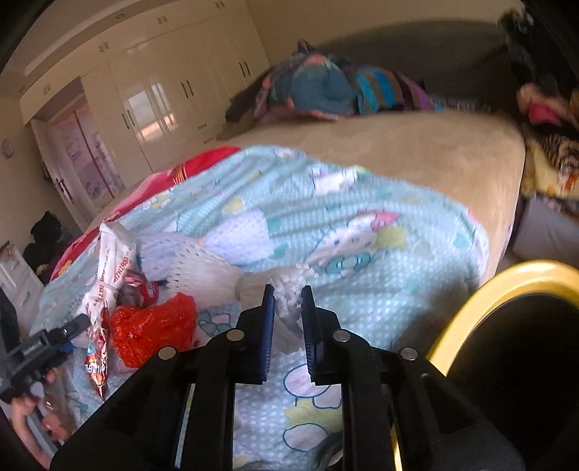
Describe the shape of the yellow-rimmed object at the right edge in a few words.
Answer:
Round, with a curved rim
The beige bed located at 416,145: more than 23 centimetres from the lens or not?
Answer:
Yes
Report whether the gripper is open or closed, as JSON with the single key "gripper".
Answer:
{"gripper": "closed"}
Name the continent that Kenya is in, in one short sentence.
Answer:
Kenya is in Africa.
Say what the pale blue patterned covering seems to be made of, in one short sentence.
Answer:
It seems to be made of soft fabric.
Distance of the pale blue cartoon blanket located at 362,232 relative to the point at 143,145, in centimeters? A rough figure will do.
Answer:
Approx. 278 centimetres
